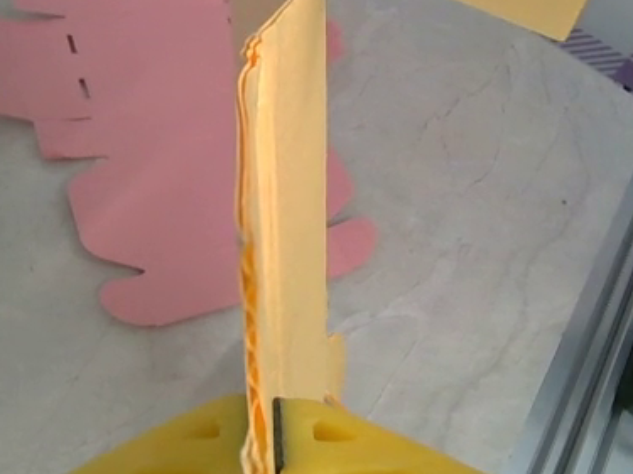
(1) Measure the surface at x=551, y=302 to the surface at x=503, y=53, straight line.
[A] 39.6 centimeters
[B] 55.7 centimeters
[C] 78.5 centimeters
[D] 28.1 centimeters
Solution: [D] 28.1 centimeters
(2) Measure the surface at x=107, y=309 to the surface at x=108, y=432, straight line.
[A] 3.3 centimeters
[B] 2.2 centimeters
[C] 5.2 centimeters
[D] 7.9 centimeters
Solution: [D] 7.9 centimeters
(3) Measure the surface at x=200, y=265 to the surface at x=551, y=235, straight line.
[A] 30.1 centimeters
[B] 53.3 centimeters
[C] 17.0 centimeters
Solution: [A] 30.1 centimeters
